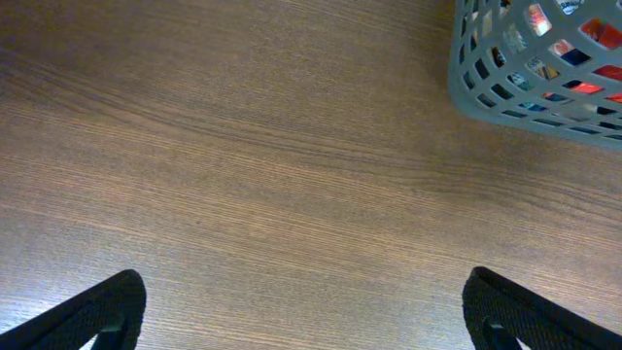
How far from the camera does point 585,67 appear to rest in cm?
20.2

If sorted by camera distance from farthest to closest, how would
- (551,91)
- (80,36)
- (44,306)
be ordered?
1. (80,36)
2. (44,306)
3. (551,91)

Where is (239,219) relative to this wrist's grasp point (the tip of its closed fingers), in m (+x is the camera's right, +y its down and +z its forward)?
(-0.068, 0.008, 0.208)

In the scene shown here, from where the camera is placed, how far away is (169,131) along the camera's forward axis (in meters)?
0.31

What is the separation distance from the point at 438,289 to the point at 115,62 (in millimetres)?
398

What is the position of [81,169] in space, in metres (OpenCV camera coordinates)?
(-0.220, -0.006, 0.299)

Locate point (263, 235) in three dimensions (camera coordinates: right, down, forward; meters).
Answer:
(-0.045, 0.057, 0.303)

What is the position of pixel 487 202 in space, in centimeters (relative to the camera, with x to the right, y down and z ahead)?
(18.5, 2.8, 32.9)

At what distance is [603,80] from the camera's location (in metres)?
0.21

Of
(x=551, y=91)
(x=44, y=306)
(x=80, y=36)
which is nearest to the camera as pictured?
(x=551, y=91)

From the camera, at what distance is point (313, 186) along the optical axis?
31.6cm

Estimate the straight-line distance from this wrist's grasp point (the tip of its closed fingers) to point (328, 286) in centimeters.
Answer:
21.7

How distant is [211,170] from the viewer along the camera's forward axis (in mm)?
310

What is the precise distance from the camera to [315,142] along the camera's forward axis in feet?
1.06

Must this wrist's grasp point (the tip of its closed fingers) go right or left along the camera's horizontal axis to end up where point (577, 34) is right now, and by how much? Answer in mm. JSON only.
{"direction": "right", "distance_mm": 161}

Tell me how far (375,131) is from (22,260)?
35.2 centimetres

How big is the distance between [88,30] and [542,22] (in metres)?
0.40

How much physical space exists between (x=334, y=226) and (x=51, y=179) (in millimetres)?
273

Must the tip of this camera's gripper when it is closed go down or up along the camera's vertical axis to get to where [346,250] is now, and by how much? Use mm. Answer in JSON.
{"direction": "down", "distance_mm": 39}

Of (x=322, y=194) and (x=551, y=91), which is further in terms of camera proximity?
(x=322, y=194)

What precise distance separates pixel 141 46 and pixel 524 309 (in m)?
0.38

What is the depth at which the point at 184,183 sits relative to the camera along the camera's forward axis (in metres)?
0.30

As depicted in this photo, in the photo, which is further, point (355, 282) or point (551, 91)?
point (355, 282)

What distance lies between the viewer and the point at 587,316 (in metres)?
0.32

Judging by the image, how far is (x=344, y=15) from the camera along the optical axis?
1.164 ft

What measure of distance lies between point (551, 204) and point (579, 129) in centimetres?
8.3
